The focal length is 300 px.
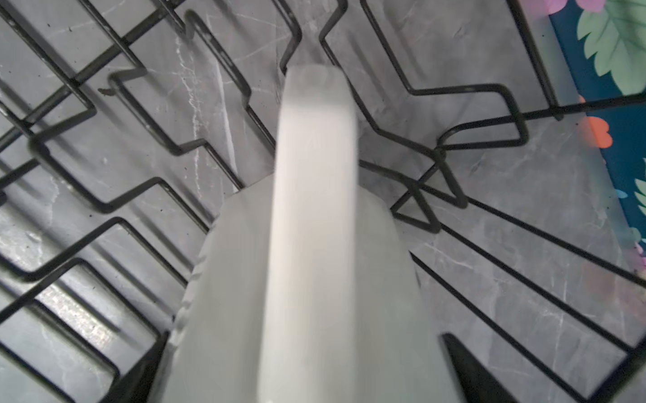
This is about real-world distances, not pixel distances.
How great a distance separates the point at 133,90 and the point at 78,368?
148mm

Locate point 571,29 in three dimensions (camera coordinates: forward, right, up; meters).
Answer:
(0.231, 0.186, 0.122)

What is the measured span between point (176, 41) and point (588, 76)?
0.301 metres

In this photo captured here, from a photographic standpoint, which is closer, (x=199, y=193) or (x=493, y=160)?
(x=199, y=193)

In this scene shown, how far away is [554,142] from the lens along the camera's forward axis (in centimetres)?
24.1

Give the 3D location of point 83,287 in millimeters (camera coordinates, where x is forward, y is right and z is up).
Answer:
(159, -129, -43)

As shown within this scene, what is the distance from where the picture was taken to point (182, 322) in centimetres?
6.6

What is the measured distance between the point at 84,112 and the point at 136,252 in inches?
2.87

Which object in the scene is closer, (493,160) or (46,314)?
(46,314)

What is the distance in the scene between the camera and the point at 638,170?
0.894ft

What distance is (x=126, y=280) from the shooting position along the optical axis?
165mm

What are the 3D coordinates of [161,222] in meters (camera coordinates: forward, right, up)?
(0.164, -0.089, -0.010)

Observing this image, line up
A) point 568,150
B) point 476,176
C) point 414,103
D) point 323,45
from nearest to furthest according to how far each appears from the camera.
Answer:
point 323,45 < point 414,103 < point 476,176 < point 568,150

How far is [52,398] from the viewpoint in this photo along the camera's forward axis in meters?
0.168

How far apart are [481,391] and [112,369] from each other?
197mm

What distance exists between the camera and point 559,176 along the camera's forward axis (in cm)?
25.0

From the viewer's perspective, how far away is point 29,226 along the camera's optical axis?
14.4 centimetres

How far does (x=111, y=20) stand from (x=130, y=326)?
0.503 feet

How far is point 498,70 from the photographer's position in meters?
0.210

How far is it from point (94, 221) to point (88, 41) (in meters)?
0.084

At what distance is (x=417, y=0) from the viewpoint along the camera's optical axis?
180 millimetres

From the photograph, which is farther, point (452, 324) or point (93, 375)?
point (452, 324)

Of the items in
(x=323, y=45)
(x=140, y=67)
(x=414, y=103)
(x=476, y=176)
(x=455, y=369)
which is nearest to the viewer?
(x=455, y=369)
